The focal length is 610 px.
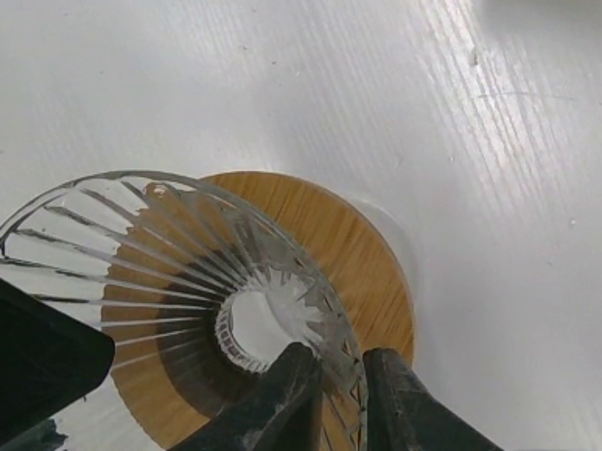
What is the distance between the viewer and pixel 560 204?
0.965 feet

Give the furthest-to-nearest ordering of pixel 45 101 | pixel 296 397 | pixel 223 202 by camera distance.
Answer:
pixel 45 101 → pixel 223 202 → pixel 296 397

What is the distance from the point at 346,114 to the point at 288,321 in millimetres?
158

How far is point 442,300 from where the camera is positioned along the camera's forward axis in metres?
0.313

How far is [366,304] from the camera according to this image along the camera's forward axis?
176 mm

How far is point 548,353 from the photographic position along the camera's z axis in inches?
11.85

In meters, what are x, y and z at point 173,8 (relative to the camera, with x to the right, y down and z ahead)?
(-0.066, -0.113, 0.337)

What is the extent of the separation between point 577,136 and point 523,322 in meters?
0.097

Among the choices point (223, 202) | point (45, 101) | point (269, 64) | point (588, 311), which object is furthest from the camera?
point (45, 101)

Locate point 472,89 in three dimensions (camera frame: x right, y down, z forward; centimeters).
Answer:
(8.5, -6.7, 30.1)

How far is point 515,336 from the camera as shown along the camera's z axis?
1.000ft

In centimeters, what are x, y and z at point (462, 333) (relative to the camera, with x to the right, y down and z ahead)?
(8.5, 5.7, 31.2)

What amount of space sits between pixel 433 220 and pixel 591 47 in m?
0.111

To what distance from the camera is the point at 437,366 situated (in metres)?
0.316

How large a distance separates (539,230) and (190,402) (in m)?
0.194

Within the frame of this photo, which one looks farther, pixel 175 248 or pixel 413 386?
pixel 175 248

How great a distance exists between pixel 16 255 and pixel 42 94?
21.3 cm

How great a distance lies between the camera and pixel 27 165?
368 mm

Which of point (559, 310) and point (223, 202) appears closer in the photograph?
point (223, 202)

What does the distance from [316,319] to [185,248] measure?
0.143 ft

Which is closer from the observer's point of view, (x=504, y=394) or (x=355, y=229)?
(x=355, y=229)

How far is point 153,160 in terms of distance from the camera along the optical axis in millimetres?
347

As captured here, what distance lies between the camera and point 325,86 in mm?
319
